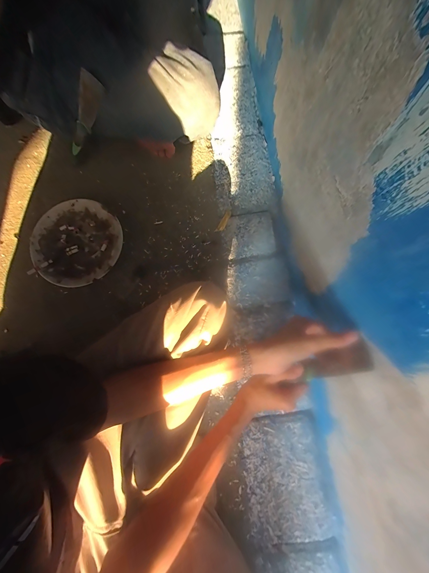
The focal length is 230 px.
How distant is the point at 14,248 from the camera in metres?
0.51

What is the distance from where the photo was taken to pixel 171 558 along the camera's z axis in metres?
0.28

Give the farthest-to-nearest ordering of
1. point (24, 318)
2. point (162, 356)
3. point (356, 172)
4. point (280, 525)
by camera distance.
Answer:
point (24, 318) > point (280, 525) > point (162, 356) > point (356, 172)

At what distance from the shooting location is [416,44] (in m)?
0.19

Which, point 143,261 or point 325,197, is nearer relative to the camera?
point 325,197

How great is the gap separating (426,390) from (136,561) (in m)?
0.37

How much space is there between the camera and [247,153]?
0.55m

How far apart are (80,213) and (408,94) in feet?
1.83

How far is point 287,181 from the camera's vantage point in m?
0.47

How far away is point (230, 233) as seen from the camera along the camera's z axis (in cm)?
51.4

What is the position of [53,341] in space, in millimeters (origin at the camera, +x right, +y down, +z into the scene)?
(-331, 112, 472)

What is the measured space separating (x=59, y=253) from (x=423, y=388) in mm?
623

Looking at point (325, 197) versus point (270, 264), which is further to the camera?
point (270, 264)

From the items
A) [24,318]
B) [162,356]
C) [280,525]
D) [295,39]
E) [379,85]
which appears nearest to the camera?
[379,85]

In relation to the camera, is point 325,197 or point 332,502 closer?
point 325,197

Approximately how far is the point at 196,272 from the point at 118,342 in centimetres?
21.4

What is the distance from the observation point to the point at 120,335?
35.9 cm

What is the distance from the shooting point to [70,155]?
51.8 centimetres

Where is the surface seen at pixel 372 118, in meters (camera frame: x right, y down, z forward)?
(0.167, -0.177, 0.240)

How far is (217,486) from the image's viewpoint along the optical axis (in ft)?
1.37

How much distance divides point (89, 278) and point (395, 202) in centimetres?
51.2

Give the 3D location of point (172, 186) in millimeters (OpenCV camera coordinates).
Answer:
(-98, -234, 539)

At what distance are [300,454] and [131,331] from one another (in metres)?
0.39
